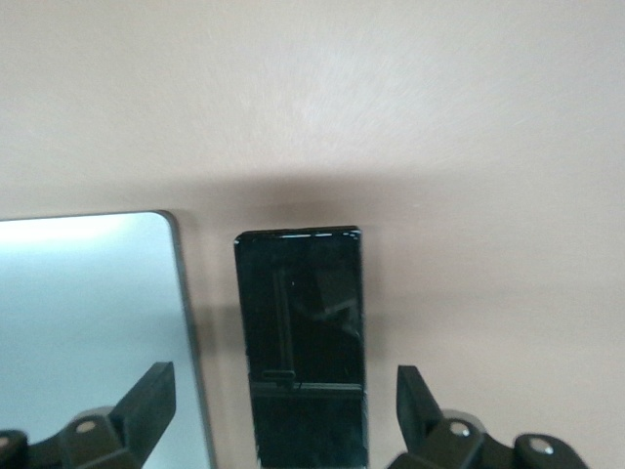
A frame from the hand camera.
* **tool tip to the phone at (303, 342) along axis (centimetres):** 5.1
